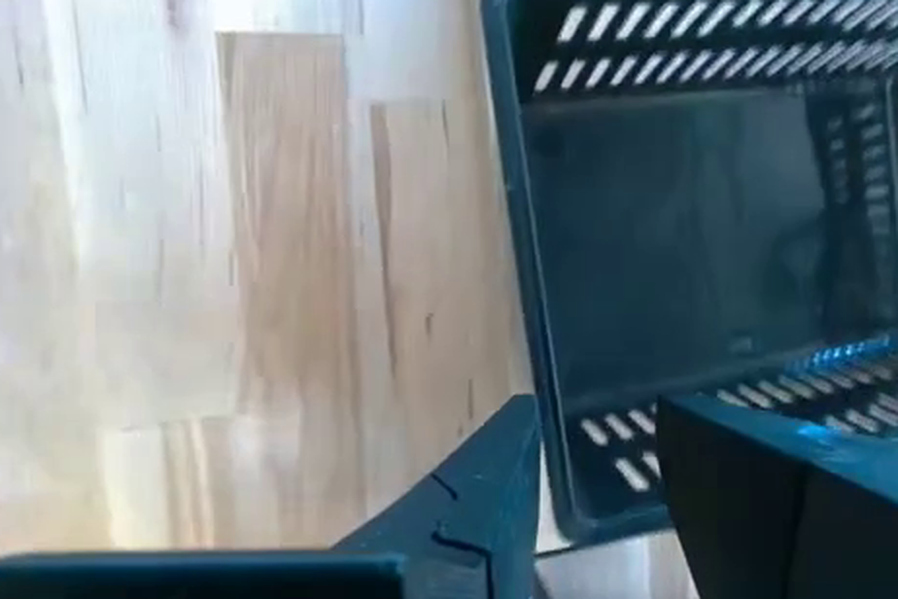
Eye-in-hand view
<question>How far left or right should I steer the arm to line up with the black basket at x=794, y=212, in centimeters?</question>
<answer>right 9.1 cm</answer>
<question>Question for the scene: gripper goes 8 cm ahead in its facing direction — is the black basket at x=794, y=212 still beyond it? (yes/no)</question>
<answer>yes</answer>
